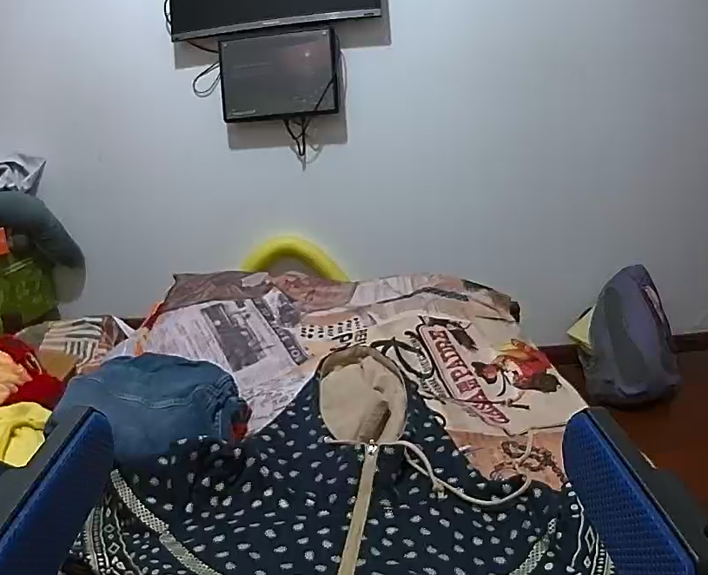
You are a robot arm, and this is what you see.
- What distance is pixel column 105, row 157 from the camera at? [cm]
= 184
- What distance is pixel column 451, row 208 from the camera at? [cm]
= 181
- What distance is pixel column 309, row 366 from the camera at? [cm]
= 94
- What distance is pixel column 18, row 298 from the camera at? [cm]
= 173
